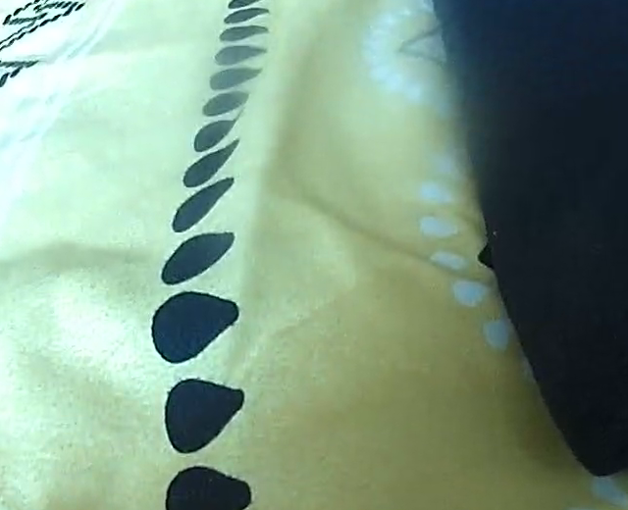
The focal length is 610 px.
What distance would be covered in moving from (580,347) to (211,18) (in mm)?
229

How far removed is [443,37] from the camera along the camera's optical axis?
9.13 inches

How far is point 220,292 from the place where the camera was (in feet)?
0.51

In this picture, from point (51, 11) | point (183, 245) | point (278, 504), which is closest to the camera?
point (278, 504)

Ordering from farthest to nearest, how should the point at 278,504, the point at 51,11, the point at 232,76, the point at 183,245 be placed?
the point at 51,11, the point at 232,76, the point at 183,245, the point at 278,504

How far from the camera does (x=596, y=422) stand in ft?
0.36

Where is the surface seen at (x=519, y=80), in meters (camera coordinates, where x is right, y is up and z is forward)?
(0.058, 0.054, 0.172)

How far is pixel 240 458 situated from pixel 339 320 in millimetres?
40

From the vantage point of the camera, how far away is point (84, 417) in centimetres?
13.7

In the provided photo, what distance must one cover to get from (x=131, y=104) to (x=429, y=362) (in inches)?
6.13

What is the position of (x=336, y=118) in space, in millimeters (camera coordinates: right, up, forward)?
(6, 45, 199)

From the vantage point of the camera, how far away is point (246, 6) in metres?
0.28

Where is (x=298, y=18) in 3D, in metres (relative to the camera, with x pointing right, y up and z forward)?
(-0.010, 0.106, 0.260)

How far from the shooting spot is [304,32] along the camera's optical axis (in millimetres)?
247

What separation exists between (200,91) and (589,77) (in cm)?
13.3

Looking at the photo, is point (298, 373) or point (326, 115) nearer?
point (298, 373)

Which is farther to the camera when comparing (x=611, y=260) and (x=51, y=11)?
(x=51, y=11)

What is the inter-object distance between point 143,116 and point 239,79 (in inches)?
1.46

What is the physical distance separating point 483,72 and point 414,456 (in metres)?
0.13

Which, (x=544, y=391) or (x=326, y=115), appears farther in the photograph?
(x=326, y=115)

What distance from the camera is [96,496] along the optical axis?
0.404 feet

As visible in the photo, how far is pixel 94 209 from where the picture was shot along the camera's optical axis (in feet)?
0.61

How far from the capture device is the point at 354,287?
0.15 metres
